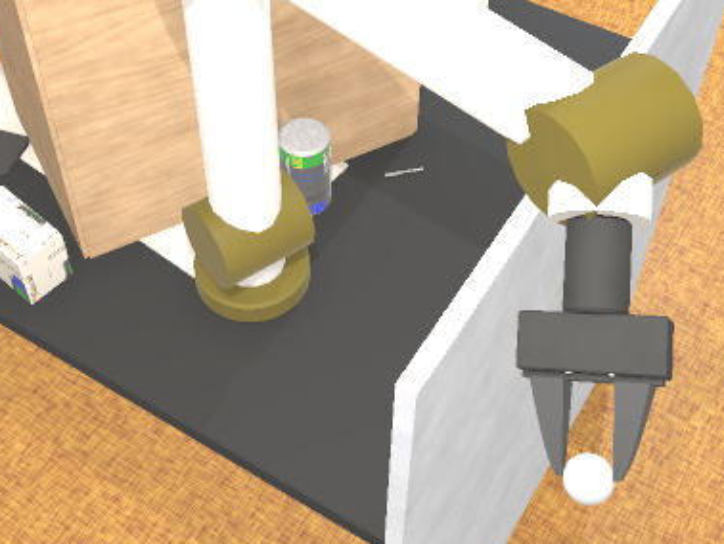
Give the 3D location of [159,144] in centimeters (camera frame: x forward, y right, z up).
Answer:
(136.4, -24.2, 15.2)

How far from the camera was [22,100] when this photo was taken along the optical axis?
1451 millimetres

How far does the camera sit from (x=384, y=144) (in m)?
1.577

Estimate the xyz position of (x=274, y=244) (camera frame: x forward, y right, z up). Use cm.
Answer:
(132.6, -10.1, 3.2)

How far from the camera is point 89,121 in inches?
50.43

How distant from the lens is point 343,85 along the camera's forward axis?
4.750 ft

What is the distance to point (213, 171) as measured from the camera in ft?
4.068

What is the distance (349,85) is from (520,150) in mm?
514

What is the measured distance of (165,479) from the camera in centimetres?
208.8

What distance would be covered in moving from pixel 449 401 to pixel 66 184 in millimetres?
545

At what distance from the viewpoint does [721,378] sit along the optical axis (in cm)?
224.0

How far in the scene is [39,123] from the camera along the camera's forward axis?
135.1 centimetres

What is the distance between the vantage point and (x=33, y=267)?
1370mm

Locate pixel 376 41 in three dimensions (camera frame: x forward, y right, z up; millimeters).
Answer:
(966, 12, 195)
